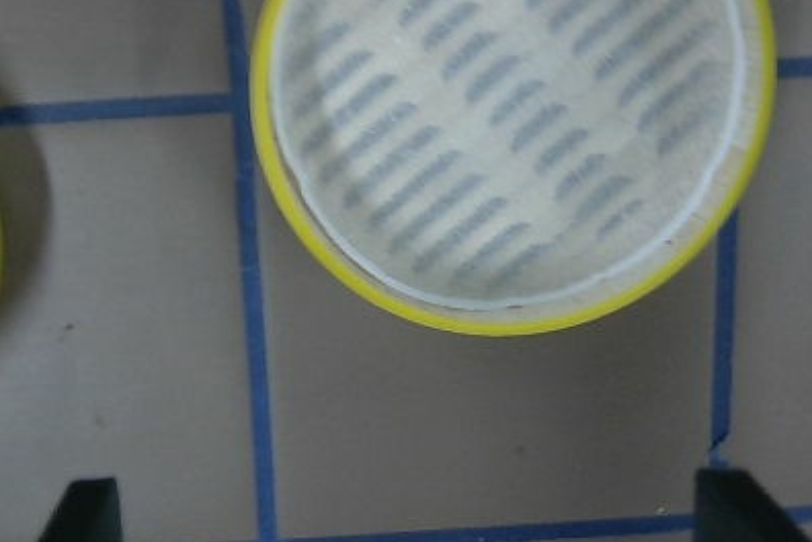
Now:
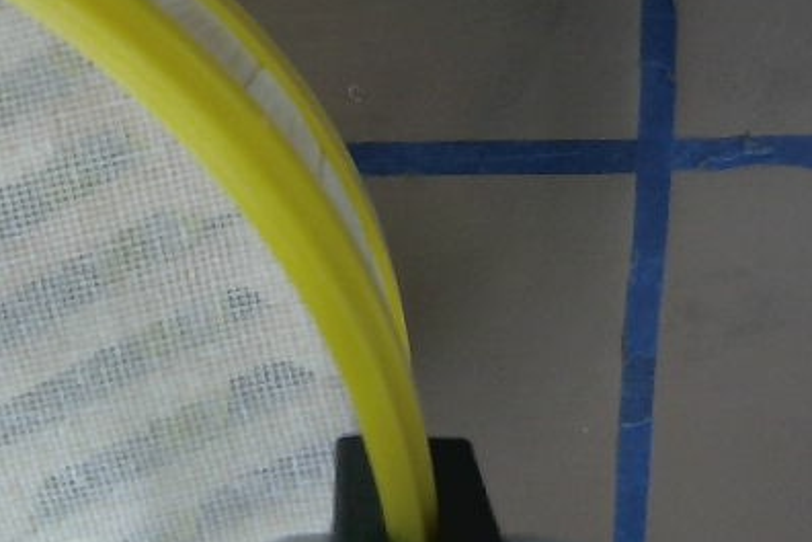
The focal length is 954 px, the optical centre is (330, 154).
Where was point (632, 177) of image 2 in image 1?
[228, 116]
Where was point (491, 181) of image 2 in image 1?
[146, 123]
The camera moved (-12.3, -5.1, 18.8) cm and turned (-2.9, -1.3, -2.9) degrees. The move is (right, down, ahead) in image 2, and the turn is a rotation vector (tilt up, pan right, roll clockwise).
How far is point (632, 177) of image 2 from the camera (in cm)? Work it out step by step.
Same point in image 1: (228, 116)
Lens distortion: small
Without the rotation = (228, 116) rotated by (2.9, 1.3, 2.9) degrees = (253, 63)
Shift in x = 253 - 632 = -379 px
Pixels from centre = 253 - 330 = -77 px
Depth = (focal length * move right - pixels from centre * move ahead) / shift = (954 * (-12.3) - (-77) * 18.8) / (-379) = (-11734.2 - (-1447.6)) / (-379) = -10286.6 / (-379) = 27.1 cm
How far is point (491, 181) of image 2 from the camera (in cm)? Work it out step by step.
Same point in image 1: (146, 123)
Lens distortion: small
Without the rotation = (146, 123) rotated by (2.9, 1.3, 2.9) degrees = (171, 66)
Shift in x = 171 - 491 = -320 px
Pixels from centre = 171 - 330 = -159 px
Depth = (focal length * move right - pixels from centre * move ahead) / shift = (954 * (-12.3) - (-159) * 18.8) / (-320) = (-11734.2 - (-2989.2)) / (-320) = -8745 / (-320) = 27.3 cm
